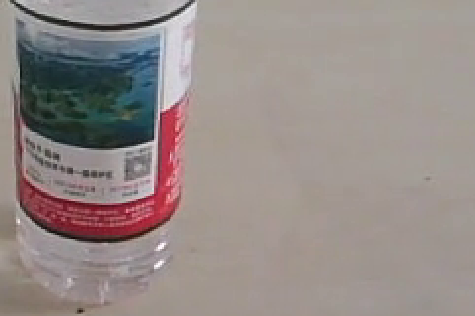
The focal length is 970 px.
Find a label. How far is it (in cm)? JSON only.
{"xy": [101, 89], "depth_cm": 31.7}
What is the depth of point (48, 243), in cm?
36.1
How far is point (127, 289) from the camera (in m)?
0.37
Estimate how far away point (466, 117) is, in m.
0.49
